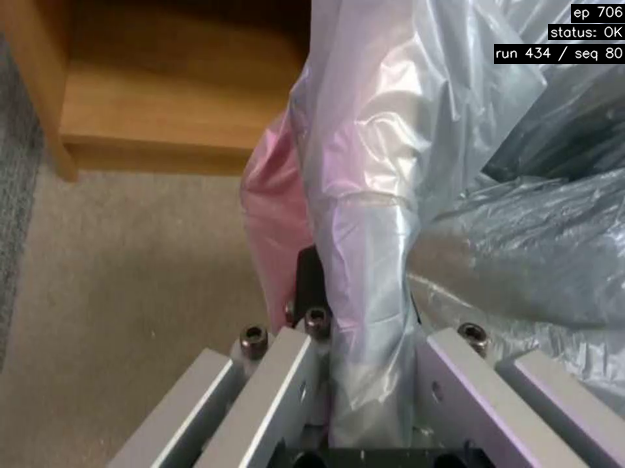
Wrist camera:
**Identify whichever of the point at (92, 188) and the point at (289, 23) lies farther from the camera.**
The point at (289, 23)

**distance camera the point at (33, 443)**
Approx. 318 mm

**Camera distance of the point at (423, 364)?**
Approx. 91 mm

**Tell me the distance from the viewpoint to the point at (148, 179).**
Approx. 456 mm

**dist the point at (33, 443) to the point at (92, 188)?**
Approx. 229 mm

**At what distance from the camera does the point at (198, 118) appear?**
Approx. 440 mm

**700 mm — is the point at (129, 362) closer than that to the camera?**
Yes

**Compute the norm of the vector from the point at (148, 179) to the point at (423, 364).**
Approx. 459 mm

